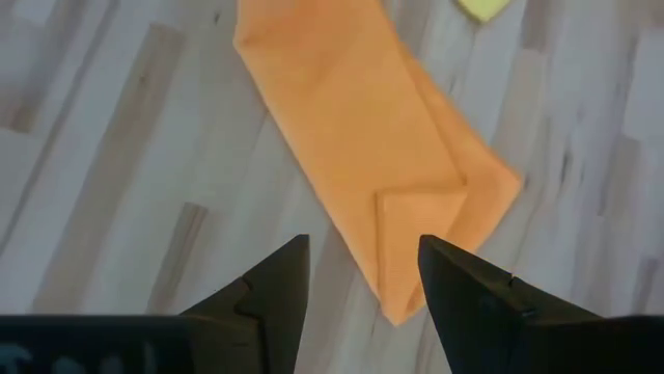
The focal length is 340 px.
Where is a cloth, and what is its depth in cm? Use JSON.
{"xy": [407, 176], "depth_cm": 32.2}
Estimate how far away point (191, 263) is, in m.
0.298
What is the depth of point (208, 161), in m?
0.310
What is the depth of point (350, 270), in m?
0.310
